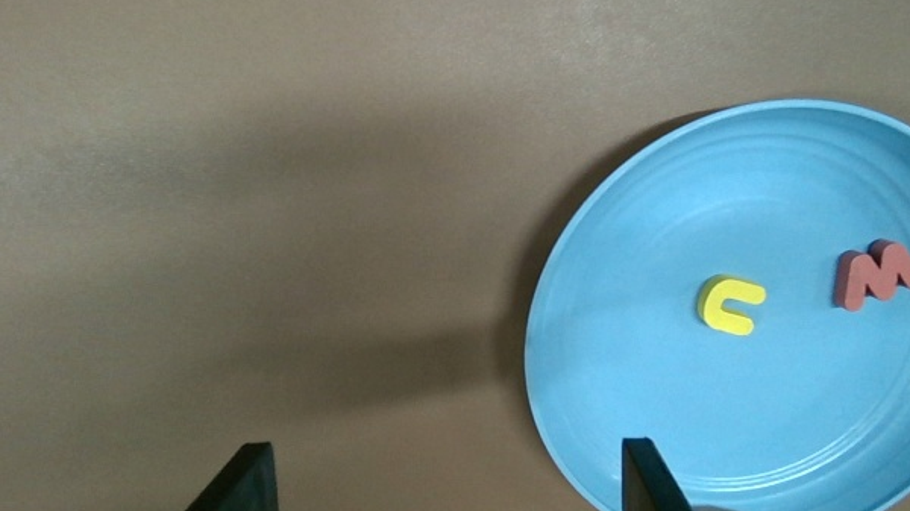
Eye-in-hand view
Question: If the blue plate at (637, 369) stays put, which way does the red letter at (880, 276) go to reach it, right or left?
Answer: left

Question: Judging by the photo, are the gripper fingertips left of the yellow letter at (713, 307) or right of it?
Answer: left

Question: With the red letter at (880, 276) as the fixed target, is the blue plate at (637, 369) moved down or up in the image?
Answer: up

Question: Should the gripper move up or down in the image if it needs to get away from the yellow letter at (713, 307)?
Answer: down

